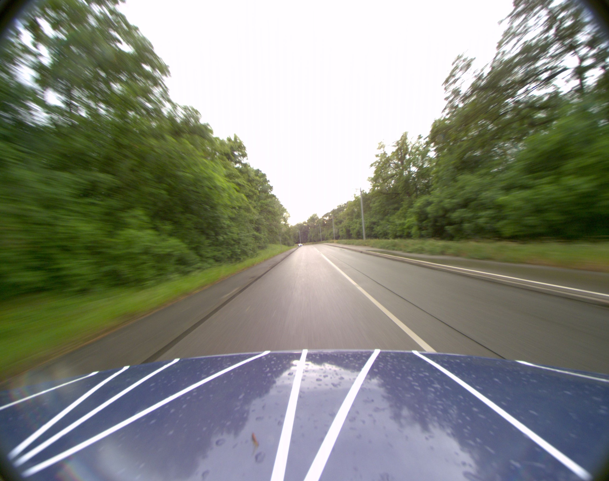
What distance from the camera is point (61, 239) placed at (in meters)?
5.83

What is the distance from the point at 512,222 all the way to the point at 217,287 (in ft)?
45.6

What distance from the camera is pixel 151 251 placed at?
25.3ft

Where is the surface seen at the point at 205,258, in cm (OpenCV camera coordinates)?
(-584, 89, 1247)

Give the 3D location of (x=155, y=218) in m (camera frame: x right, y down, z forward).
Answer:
(-8.21, -1.36, 11.72)

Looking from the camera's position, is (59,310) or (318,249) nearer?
(59,310)

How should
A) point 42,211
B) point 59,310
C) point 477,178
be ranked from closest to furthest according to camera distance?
point 59,310, point 42,211, point 477,178

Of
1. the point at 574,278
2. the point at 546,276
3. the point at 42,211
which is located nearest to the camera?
the point at 42,211

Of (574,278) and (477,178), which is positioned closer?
(574,278)

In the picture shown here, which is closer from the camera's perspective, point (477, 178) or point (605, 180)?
point (605, 180)

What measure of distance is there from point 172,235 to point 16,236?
6113 mm

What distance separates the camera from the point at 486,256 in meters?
9.84

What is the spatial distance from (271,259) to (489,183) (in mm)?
16070

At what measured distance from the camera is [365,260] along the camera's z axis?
588 inches

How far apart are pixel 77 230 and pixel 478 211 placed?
1912 centimetres

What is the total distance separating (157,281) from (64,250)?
2591 mm

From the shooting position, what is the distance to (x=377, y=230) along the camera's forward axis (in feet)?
121

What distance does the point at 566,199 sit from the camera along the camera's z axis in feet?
27.5

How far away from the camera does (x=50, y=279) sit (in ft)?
18.6

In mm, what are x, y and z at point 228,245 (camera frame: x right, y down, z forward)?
(-5745, 219, 15884)

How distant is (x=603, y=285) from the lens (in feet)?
20.4

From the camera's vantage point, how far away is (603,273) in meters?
6.11

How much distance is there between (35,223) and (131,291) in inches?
115
